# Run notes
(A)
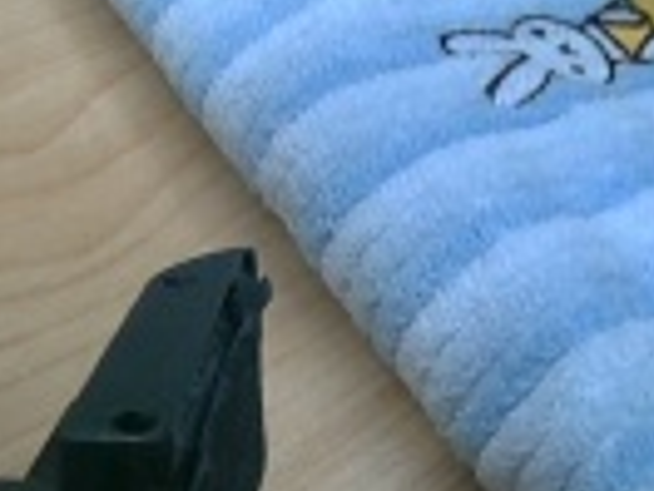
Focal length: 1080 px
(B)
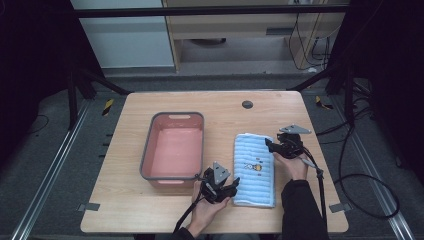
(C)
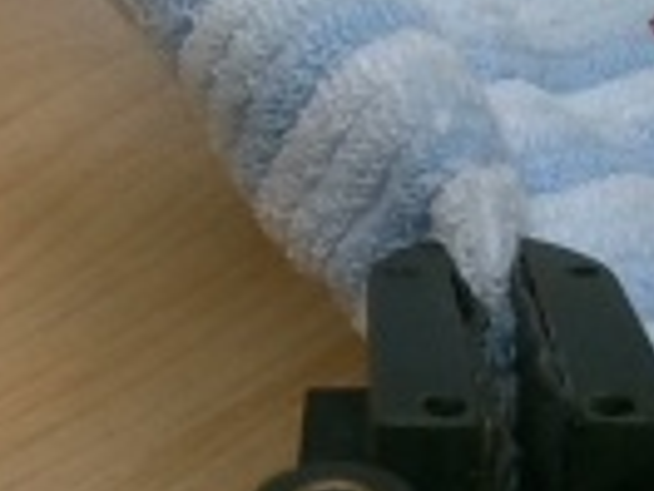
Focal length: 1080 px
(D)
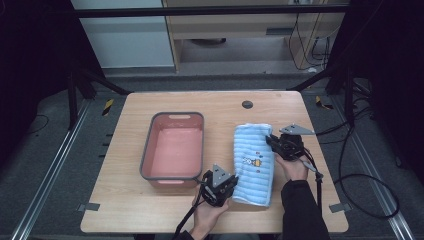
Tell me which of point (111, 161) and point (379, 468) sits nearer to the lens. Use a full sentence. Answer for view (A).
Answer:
Between point (111, 161) and point (379, 468), the one more in the foreground is point (379, 468).
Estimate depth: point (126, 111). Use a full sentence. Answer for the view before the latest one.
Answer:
The estimated depth of point (126, 111) from the camera is 221 millimeters.
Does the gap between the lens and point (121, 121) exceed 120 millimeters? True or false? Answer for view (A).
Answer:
true
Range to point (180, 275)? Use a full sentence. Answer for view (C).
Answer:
Measured from the camera, point (180, 275) is 195 millimeters away.
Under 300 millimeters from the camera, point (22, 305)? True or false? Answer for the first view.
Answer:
true
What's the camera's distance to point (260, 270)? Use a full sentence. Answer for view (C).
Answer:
Point (260, 270) is at a depth of 198 millimeters.
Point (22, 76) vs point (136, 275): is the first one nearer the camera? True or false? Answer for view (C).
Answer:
false
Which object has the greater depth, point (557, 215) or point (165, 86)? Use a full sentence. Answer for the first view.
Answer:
Between point (557, 215) and point (165, 86), the object deeper in the scene is point (165, 86).
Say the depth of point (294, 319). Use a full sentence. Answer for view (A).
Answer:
The z-distance from the camera to point (294, 319) is 164 millimeters.
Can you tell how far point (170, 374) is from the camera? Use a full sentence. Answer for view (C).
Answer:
As far as I can tell, point (170, 374) is 182 millimeters from the camera.
